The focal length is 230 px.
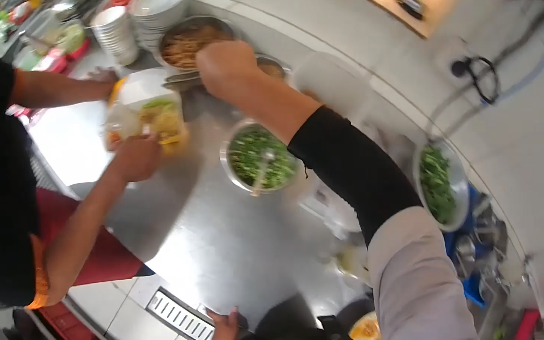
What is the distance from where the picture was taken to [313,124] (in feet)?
0.858

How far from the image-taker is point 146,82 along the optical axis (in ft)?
1.718

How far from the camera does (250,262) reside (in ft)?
1.610

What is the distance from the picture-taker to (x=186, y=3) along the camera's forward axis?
0.485 metres

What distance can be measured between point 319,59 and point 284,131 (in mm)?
332

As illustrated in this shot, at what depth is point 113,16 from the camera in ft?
1.310

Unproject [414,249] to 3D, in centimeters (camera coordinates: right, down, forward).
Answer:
(13.6, 7.3, 17.7)

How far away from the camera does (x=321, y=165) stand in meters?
0.268

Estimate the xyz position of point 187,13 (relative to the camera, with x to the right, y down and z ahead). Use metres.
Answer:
(-0.234, -0.455, 0.519)

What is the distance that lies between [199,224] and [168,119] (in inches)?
10.22

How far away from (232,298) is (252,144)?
0.364 metres

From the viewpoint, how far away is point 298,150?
0.268 m

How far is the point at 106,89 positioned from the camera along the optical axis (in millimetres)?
497

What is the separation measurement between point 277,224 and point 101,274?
1.919 feet

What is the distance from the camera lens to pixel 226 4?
1.628 feet

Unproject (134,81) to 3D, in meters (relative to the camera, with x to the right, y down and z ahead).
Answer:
(-0.377, -0.250, 0.521)
